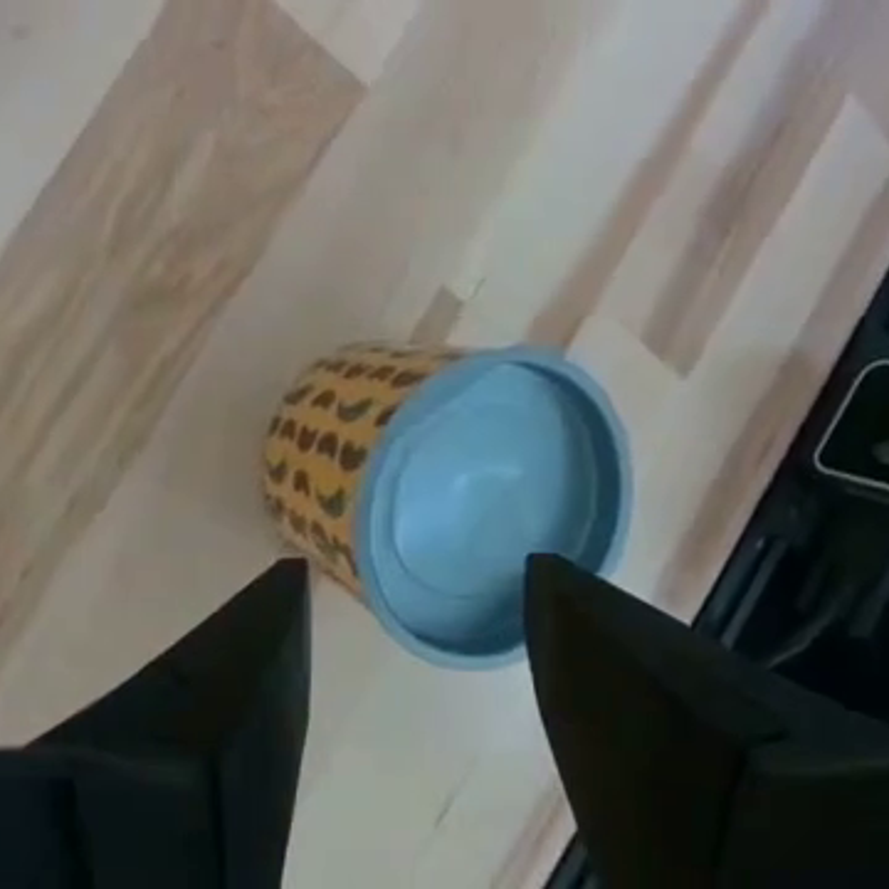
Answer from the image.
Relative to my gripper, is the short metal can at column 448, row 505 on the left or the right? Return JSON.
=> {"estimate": "right"}
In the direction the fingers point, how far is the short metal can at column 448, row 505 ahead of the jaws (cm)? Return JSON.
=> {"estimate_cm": 6.8}
